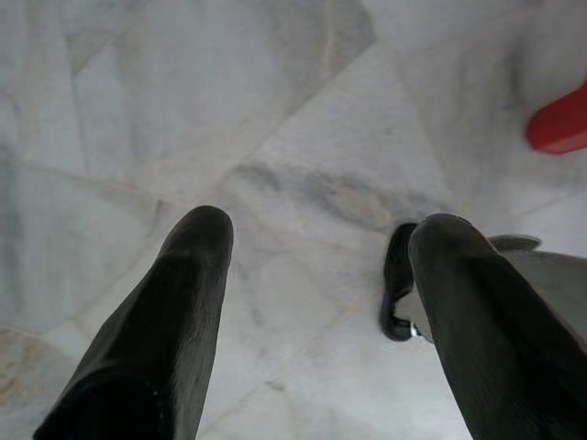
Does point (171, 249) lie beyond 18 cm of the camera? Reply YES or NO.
NO
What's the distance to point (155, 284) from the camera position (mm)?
67 mm
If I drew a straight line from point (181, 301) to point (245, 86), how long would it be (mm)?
628 mm
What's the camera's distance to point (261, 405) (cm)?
64.9 cm
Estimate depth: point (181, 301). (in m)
0.064 m
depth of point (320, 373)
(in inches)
25.2 in
